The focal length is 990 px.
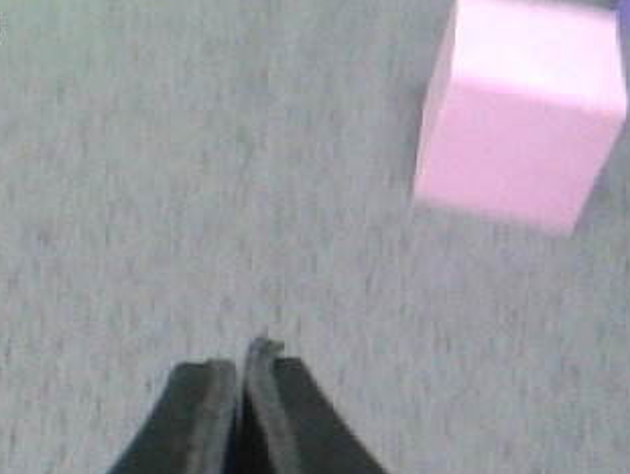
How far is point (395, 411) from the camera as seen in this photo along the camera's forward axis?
0.323m

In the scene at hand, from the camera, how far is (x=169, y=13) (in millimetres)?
464

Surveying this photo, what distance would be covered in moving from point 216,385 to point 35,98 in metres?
0.320

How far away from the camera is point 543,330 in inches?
14.15

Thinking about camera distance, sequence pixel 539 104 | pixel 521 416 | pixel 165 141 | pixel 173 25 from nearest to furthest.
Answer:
pixel 521 416, pixel 539 104, pixel 165 141, pixel 173 25

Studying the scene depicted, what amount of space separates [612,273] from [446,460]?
4.50 inches

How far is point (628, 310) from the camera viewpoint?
37.3 cm

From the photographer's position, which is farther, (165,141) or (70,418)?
(165,141)

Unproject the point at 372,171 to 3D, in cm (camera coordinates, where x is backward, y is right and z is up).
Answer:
(-40.5, 2.3, 2.6)

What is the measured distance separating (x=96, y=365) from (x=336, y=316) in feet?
0.277

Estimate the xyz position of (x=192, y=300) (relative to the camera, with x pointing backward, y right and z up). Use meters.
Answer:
(-0.342, -0.042, -0.022)

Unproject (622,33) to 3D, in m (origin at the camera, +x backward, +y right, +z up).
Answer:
(-0.510, 0.153, 0.102)

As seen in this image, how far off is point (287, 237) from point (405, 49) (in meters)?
0.144

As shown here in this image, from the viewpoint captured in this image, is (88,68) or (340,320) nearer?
(340,320)

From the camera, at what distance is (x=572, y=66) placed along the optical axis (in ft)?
1.215

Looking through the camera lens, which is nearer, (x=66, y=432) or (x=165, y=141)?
(x=66, y=432)

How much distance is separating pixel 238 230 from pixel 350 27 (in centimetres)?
15.4

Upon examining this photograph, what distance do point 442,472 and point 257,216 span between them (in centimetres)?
11.9

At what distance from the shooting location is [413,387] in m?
0.332

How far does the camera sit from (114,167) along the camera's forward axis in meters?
0.383

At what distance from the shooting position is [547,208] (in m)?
0.390

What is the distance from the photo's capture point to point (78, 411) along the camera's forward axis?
30.3cm

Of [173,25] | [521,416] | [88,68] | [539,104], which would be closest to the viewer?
[521,416]
